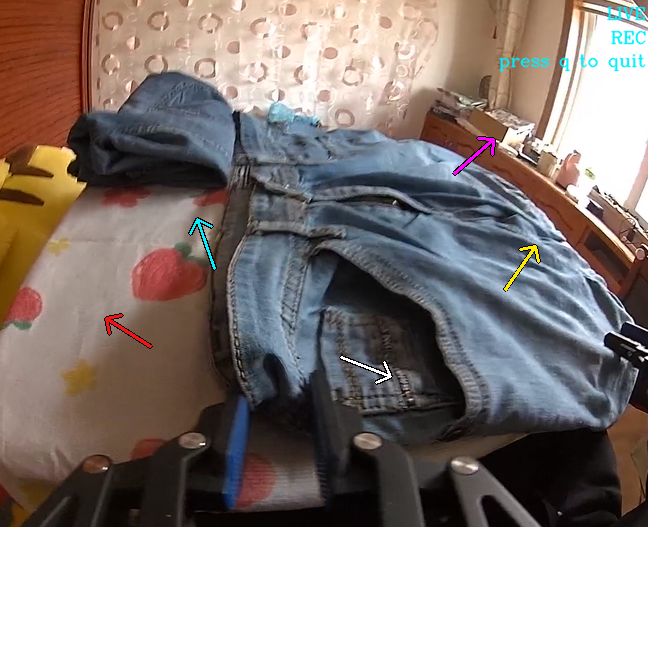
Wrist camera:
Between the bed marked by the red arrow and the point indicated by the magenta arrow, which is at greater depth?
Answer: the point indicated by the magenta arrow
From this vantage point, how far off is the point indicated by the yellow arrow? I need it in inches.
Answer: approx. 11.7 inches
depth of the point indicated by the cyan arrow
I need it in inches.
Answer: approx. 8.2 inches
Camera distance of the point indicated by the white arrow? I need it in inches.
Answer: approx. 5.3 inches
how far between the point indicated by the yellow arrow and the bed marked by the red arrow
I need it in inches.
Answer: approx. 15.0 inches
